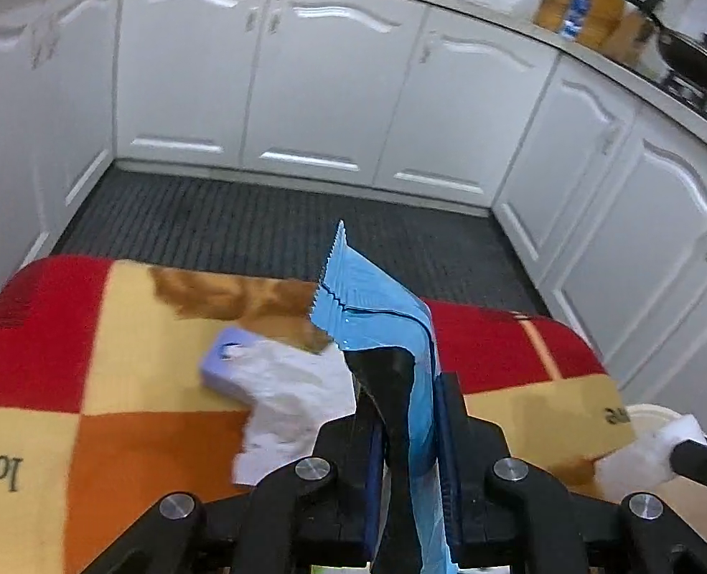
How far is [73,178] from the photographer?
100.8cm

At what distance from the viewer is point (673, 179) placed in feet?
2.469

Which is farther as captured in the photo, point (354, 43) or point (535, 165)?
point (535, 165)

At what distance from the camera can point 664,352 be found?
0.760 metres

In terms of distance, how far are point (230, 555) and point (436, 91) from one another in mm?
1391

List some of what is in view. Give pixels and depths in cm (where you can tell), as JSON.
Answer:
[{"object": "blue plastic wrapper", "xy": [385, 342]}, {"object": "dark ribbed floor mat", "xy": [286, 235], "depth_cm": 128.7}, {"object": "purple-edged card", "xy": [223, 364], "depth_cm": 28.5}]

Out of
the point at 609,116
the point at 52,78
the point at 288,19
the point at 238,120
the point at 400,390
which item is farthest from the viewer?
the point at 238,120

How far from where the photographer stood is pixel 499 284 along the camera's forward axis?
133.2cm

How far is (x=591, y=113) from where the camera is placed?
1026 millimetres

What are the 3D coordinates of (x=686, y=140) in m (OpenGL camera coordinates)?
(0.702, 0.316, -0.708)

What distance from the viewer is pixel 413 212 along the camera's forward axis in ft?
5.041

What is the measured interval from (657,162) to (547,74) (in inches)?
23.31

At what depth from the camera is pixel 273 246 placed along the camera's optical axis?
123.8cm

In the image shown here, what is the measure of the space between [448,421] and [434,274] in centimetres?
123.1

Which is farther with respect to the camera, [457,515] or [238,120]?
[238,120]

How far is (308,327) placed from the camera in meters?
0.352

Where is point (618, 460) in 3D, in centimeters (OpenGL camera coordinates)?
(13.1, -8.9, -18.1)

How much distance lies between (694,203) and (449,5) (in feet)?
2.801
